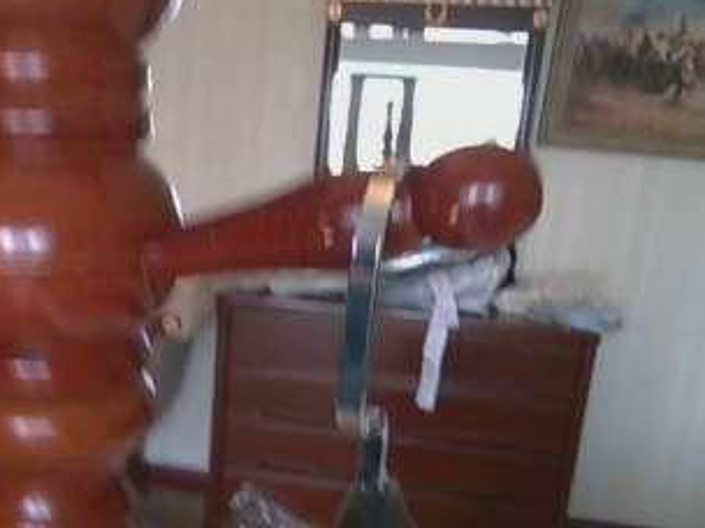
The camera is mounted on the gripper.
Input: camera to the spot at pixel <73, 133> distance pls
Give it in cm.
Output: 27.6 centimeters
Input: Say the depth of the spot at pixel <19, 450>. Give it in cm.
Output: 28.0 centimeters
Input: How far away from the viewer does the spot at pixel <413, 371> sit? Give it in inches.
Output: 115.1 inches
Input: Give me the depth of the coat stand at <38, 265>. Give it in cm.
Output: 26.5 centimeters
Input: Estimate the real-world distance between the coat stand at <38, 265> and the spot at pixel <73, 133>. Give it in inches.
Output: 1.7 inches
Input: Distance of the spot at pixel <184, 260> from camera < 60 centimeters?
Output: yes
